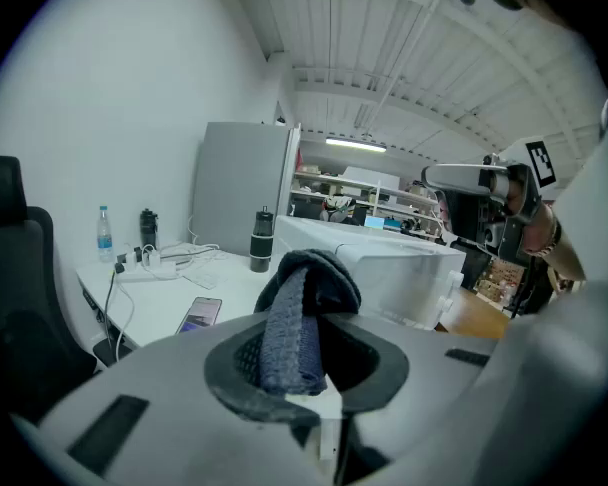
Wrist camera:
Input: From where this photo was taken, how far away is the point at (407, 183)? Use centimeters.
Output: Approx. 336.2 centimeters.
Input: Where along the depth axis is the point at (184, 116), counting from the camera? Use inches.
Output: Approx. 21.4 inches.
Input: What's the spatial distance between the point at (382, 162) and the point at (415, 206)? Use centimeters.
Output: Approx. 183.5 centimeters.
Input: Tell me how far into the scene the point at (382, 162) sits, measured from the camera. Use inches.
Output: Approx. 128.8 inches.
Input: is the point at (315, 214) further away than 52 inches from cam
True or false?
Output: True.
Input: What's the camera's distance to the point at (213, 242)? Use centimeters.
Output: Approx. 80.1 centimeters.
